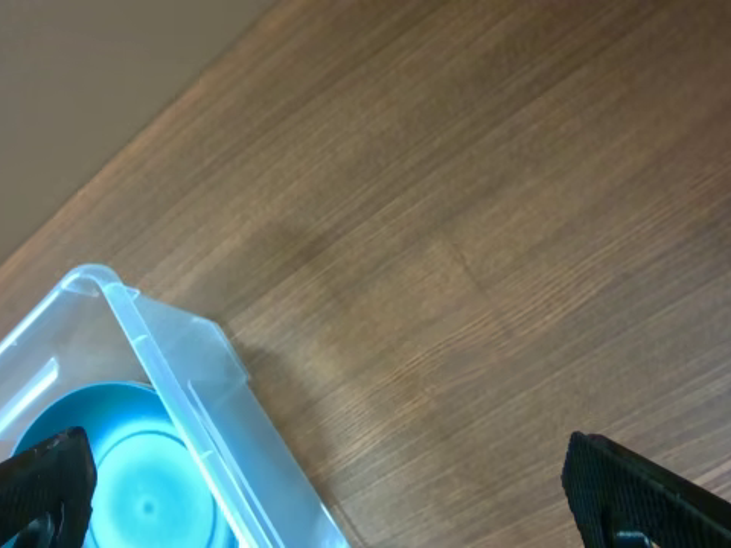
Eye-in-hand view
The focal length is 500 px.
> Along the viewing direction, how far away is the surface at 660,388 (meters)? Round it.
0.32 meters or so.
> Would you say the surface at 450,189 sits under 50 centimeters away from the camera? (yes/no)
yes
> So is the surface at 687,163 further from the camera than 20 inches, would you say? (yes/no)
no
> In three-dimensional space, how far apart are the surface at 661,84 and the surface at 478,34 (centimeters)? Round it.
I get 14 centimeters.
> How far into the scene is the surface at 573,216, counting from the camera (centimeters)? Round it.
About 36 centimeters from the camera.
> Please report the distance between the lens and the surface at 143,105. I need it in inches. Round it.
Close to 19 inches.
